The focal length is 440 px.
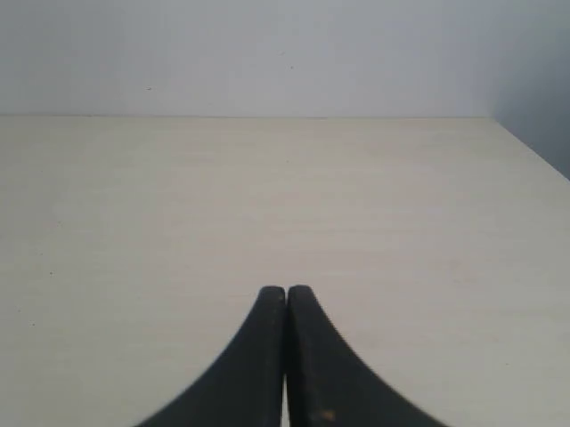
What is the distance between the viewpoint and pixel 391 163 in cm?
57.2

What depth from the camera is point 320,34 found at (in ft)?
2.024

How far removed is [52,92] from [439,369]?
0.615m

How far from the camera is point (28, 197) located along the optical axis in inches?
18.66

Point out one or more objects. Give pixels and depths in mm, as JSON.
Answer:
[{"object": "plain grey-white wall", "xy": [267, 53], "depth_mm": 628}]

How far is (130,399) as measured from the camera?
287 millimetres

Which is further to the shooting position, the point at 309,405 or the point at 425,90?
the point at 425,90

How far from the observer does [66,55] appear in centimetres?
61.2

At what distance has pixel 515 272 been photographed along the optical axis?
1.332 feet

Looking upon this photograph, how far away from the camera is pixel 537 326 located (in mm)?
353

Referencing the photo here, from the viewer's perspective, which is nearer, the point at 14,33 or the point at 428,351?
the point at 428,351

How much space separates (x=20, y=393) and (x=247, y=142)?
398mm

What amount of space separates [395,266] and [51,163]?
1.376ft

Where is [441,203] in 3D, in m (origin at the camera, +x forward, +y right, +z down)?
(0.498, 0.178, 0.008)

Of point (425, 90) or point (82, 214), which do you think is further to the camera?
point (425, 90)

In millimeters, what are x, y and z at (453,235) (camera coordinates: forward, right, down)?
(448, 173, 40)

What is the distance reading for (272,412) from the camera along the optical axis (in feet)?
0.211

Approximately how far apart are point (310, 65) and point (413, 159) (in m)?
0.204
